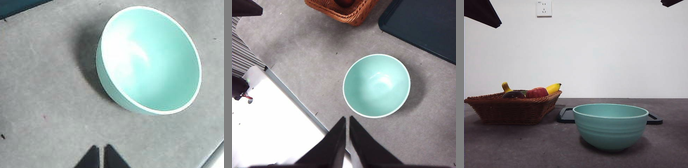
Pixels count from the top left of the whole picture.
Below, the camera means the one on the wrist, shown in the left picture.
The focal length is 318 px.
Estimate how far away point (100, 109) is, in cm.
34.7
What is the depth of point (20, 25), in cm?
34.2
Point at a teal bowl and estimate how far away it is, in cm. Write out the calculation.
Position in the image: (149, 59)
Opposite edges: (95, 60), (200, 60)
Size in the image = 200 - 95 = 105 px
Real size ≈ 11.8 cm
Depth = focal length * real size / size in the image = 318 * 11.8 / 105 = 35.7 cm
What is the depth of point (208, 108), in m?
0.410
